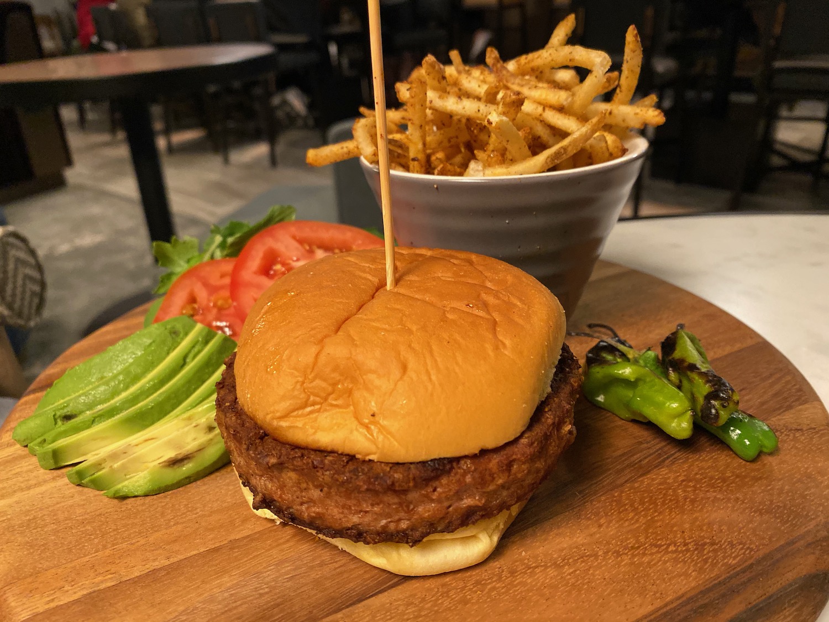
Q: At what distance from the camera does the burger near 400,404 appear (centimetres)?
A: 24.1 centimetres.
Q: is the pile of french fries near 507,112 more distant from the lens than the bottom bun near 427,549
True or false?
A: True.
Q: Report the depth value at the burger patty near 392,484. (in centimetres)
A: 24.0 centimetres.
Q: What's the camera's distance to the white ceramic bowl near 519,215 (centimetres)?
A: 32.8 centimetres.
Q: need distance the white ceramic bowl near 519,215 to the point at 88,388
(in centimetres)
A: 18.5 centimetres.
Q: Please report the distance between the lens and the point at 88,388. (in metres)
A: 0.315 metres.
